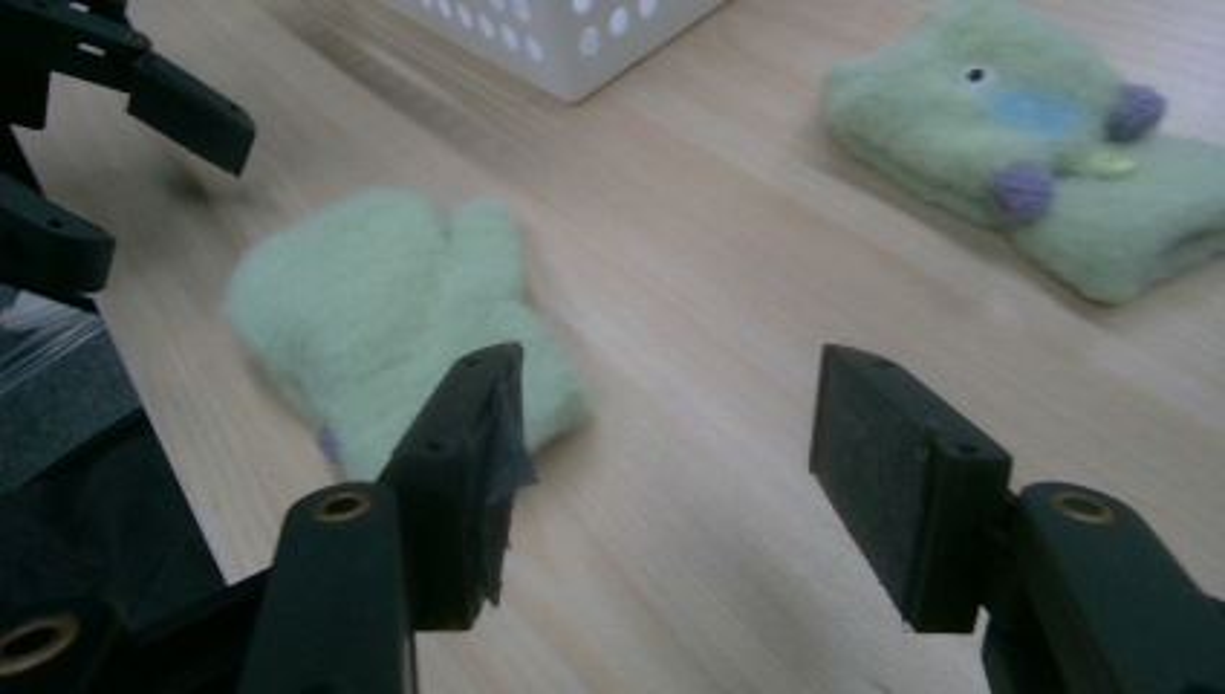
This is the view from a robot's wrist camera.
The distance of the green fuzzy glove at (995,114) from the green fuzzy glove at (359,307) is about 18.6 cm.
